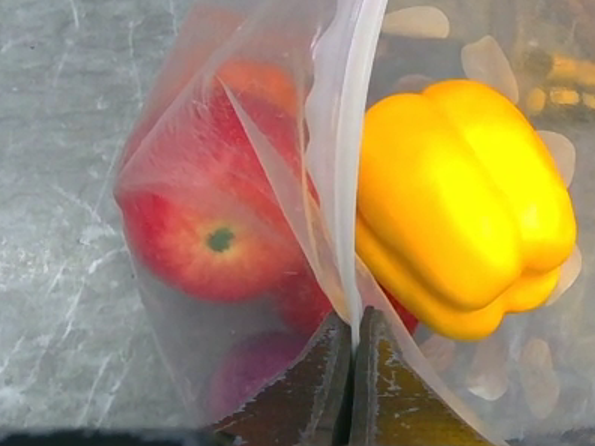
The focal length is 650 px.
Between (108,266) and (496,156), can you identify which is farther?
(108,266)

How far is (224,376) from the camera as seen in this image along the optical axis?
0.31m

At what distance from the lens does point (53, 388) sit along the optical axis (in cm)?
30.9

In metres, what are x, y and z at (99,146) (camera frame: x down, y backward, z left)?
(-0.037, -0.331, 0.094)

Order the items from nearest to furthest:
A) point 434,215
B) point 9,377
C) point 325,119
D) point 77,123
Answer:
point 325,119, point 434,215, point 9,377, point 77,123

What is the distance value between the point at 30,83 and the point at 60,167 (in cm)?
4.2

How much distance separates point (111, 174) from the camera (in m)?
0.33

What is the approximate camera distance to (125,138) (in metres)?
0.34

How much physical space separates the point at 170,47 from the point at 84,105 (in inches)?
2.05

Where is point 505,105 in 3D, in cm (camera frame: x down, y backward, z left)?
(-4.0, -21.7, -7.2)

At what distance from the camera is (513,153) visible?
0.21m

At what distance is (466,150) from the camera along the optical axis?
0.688 ft

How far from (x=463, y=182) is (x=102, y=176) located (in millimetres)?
193

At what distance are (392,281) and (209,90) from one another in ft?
0.29

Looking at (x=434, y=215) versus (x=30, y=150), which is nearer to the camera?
(x=434, y=215)

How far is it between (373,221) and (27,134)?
18.7 centimetres

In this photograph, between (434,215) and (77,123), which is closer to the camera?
(434,215)

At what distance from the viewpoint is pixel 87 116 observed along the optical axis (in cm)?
33.2

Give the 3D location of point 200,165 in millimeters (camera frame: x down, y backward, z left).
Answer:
(-18, -218, 30)

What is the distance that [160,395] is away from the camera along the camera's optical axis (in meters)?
0.32

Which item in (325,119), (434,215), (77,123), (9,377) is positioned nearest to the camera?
(325,119)

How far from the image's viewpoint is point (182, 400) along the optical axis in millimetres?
322

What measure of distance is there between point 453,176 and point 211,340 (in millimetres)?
160
